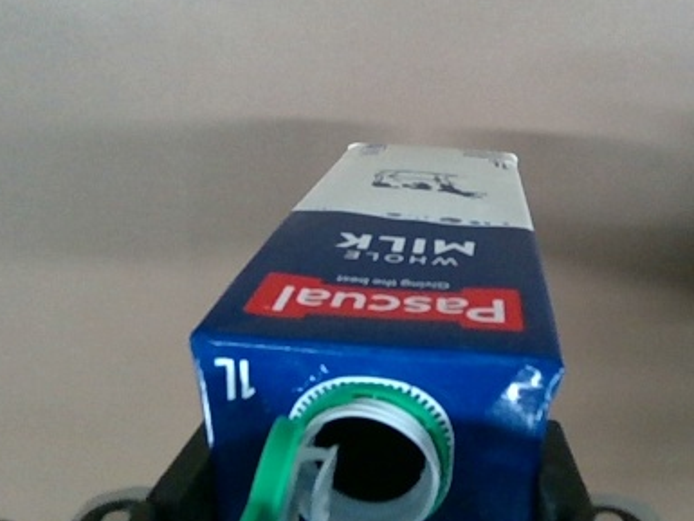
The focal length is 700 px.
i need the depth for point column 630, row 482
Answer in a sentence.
Point column 630, row 482 sits 50.6 centimetres from the camera.

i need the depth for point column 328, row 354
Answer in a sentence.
Point column 328, row 354 sits 13.5 centimetres from the camera.

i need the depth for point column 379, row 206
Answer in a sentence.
Point column 379, row 206 sits 21.9 centimetres from the camera.

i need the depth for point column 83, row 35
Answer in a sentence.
Point column 83, row 35 sits 43.2 centimetres from the camera.

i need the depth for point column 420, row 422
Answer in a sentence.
Point column 420, row 422 sits 13.5 centimetres from the camera.

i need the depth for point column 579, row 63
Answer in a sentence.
Point column 579, row 63 sits 39.6 centimetres from the camera.

